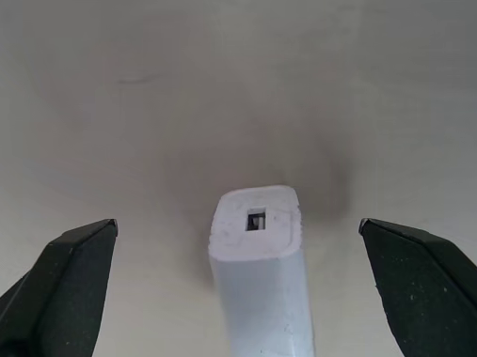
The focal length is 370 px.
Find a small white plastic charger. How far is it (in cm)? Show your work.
Pixel: (262, 288)
Opposite edges: (219, 296), (307, 287)
Apparent size = sqrt((307 - 219)^2 + (296 - 287)^2) = 88 px
True size ≈ 2.3 cm
Distance from the camera = focal length * true size / apparent size = 370 * 2.3 / 88 = 9.7 cm
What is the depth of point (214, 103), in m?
0.104
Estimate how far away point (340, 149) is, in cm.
10.5
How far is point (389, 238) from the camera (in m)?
0.087
